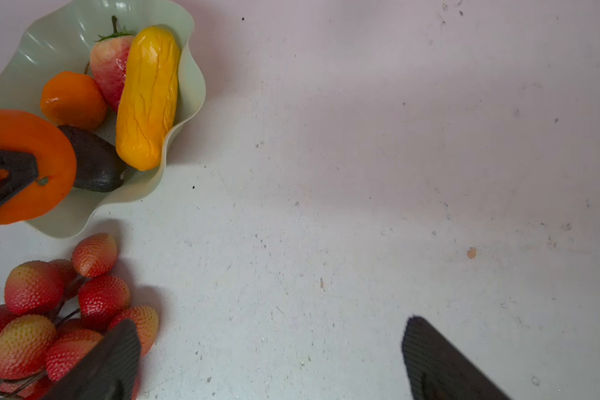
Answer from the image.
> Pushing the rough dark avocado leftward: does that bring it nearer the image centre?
no
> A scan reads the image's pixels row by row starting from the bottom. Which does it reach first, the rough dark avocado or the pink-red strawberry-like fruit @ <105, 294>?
the pink-red strawberry-like fruit
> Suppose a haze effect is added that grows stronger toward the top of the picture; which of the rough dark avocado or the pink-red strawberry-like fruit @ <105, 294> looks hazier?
the rough dark avocado
